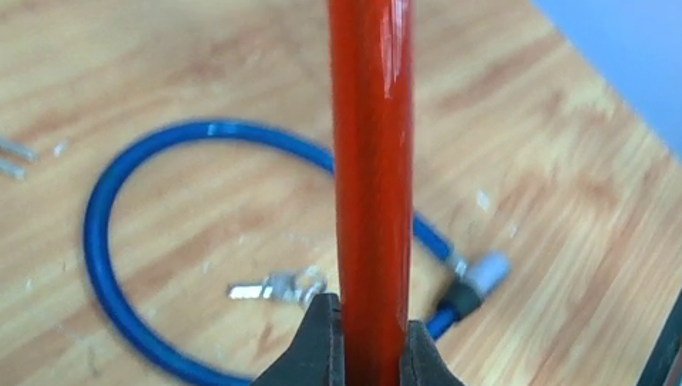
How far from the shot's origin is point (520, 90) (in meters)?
0.571

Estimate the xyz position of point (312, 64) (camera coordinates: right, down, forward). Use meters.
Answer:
(-0.020, -0.093, 0.462)

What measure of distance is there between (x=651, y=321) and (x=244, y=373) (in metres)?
0.346

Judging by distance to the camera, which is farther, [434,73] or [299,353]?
[434,73]

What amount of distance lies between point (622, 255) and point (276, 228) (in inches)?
12.26

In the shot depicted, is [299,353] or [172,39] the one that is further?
[172,39]

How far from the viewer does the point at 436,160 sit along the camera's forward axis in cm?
46.6

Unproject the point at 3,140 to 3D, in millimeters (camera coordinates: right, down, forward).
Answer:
(-169, -26, 323)

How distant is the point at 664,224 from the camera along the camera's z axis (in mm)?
563

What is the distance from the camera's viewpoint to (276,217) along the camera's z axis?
0.374 m

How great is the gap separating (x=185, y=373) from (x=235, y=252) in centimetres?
7.9

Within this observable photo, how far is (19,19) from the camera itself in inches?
14.64

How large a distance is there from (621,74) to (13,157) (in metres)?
0.645

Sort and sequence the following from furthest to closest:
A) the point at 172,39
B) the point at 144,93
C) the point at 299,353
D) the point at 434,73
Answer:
the point at 434,73 → the point at 172,39 → the point at 144,93 → the point at 299,353

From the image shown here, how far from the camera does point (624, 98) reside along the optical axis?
2.156 ft

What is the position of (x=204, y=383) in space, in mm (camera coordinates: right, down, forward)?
(-66, 92, 294)

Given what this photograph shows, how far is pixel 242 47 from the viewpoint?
440mm

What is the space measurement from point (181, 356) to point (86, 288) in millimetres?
57

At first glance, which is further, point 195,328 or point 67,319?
point 195,328

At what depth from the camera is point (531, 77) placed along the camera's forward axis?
0.592 m

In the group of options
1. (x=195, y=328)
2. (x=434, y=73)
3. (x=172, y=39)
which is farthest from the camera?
(x=434, y=73)

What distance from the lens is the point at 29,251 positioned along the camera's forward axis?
30.1 cm

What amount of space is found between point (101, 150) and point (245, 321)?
123 mm
